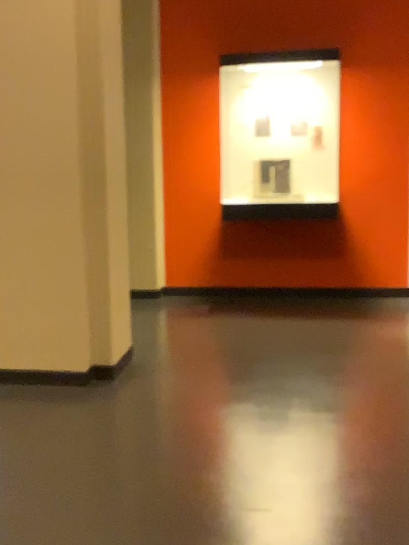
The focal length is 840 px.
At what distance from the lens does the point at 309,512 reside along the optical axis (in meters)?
3.32

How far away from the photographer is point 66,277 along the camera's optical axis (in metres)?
4.91

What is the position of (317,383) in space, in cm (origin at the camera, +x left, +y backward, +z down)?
(-63, -485, 62)

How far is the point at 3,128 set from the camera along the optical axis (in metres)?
4.63

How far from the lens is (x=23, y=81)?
4.63 m

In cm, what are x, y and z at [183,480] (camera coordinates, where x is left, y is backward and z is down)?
(9, -359, 87)

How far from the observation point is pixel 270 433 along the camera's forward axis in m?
4.11

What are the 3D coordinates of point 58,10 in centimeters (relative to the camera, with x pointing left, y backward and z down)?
(82, -464, -148)

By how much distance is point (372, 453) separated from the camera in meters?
3.89

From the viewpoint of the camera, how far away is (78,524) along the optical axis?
10.5ft

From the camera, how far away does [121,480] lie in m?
3.59

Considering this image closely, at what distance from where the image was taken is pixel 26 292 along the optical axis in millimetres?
4863
